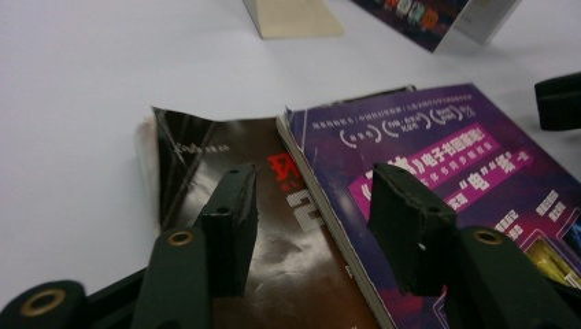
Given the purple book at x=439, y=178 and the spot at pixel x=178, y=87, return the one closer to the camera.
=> The purple book at x=439, y=178
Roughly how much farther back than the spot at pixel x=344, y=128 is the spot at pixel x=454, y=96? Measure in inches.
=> Around 1.5 inches
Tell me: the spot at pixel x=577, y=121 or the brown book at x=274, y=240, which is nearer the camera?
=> The brown book at x=274, y=240
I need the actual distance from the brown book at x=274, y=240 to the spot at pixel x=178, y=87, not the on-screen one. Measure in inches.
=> Around 5.1 inches
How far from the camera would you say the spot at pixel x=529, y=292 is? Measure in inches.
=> Around 2.0 inches
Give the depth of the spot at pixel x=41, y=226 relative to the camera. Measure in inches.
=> Around 5.5 inches
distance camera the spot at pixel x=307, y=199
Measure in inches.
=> Around 6.4 inches
